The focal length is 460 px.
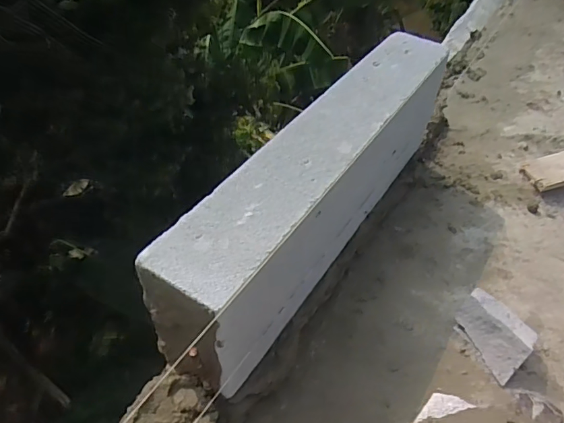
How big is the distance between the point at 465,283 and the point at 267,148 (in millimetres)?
402

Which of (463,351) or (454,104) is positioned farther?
(454,104)

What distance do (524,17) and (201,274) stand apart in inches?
57.78

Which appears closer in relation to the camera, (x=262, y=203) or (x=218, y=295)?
(x=218, y=295)

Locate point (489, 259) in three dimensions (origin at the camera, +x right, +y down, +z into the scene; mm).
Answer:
(343, 80, 760)

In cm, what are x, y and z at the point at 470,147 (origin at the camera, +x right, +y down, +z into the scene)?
(40.1, -13.5, 97.7)

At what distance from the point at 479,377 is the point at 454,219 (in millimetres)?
297

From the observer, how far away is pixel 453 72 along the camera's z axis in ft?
3.957

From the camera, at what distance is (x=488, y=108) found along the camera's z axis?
1.102 metres

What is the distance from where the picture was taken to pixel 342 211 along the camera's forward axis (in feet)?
1.945

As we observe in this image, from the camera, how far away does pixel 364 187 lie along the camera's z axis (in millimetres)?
636

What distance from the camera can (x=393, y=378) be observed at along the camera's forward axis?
61.1cm

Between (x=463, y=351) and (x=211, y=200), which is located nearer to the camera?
(x=211, y=200)

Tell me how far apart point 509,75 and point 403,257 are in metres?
0.753

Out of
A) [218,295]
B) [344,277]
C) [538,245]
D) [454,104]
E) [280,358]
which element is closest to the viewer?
[218,295]

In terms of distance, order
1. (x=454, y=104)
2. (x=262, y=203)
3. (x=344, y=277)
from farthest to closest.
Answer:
(x=454, y=104)
(x=344, y=277)
(x=262, y=203)

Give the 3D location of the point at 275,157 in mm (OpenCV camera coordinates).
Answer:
(-7, -62, 540)

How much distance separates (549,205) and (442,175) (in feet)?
0.661

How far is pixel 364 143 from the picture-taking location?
1.863 feet

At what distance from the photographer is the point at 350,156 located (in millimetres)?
546

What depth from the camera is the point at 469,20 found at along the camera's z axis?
1.819 meters

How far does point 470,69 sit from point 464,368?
0.882m

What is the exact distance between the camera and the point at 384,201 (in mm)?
785
